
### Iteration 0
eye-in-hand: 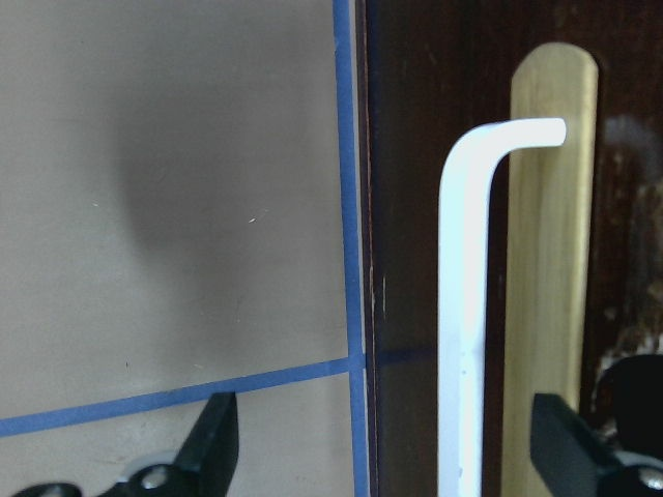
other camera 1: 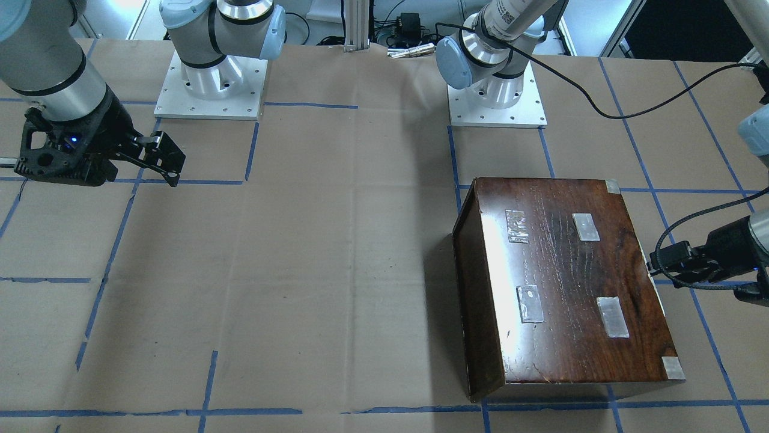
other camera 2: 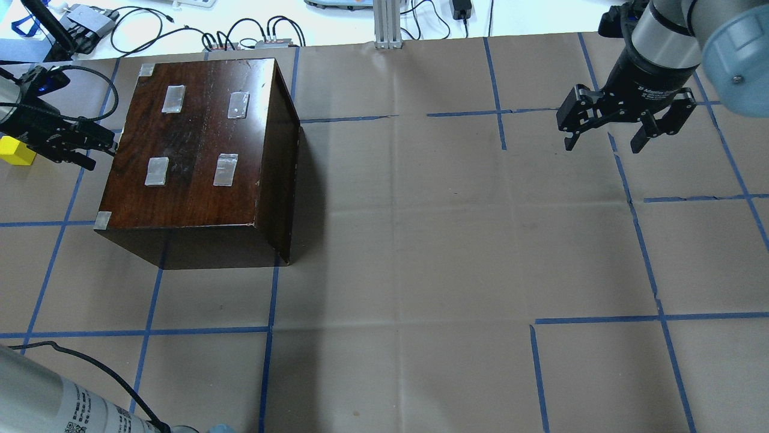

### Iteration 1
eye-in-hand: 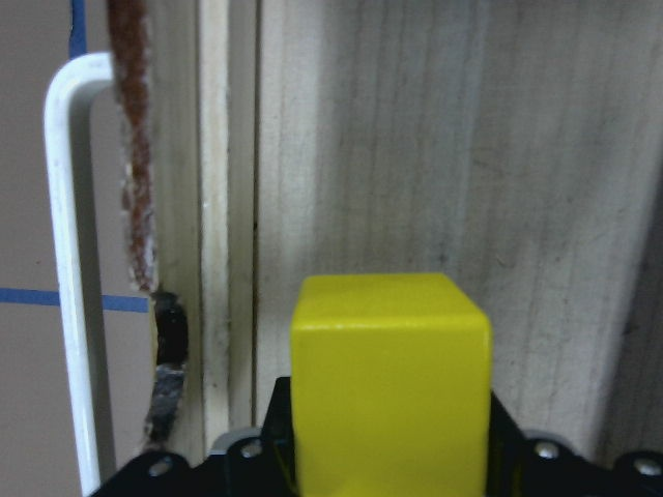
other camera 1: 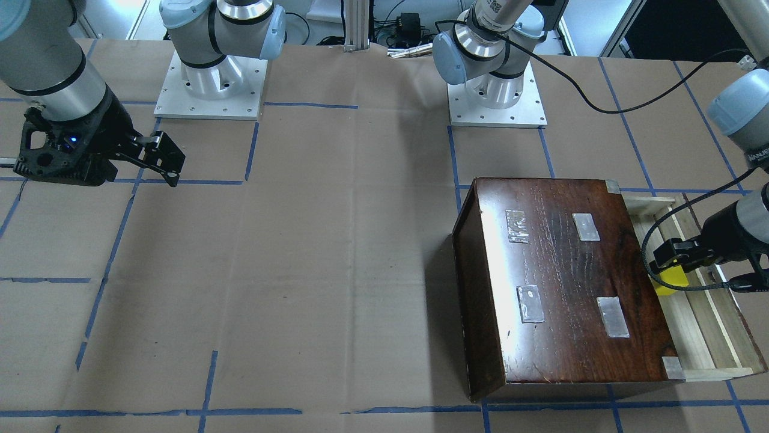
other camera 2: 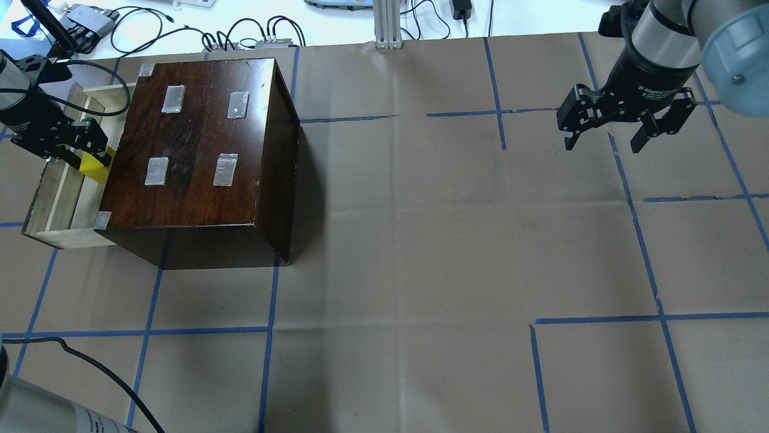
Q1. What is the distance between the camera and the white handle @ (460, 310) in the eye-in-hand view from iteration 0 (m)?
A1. 0.129 m.

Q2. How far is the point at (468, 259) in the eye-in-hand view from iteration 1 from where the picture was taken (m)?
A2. 0.177 m.

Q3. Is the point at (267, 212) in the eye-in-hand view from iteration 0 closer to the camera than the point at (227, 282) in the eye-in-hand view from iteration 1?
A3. No.

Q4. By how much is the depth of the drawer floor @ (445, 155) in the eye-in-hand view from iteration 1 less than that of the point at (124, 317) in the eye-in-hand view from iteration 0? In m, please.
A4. 0.094 m.

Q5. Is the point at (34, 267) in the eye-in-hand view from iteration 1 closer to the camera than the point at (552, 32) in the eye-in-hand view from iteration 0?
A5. No.

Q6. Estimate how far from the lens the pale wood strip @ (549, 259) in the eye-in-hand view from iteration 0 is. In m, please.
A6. 0.137 m.

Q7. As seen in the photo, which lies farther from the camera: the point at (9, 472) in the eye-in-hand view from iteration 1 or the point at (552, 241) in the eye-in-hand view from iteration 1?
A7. The point at (9, 472) in the eye-in-hand view from iteration 1.

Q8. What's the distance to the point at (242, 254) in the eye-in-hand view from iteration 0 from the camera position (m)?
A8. 0.278 m.

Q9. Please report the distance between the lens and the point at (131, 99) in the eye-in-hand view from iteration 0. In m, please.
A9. 0.248 m.

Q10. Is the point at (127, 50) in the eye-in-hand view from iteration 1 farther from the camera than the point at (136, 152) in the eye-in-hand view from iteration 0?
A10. No.

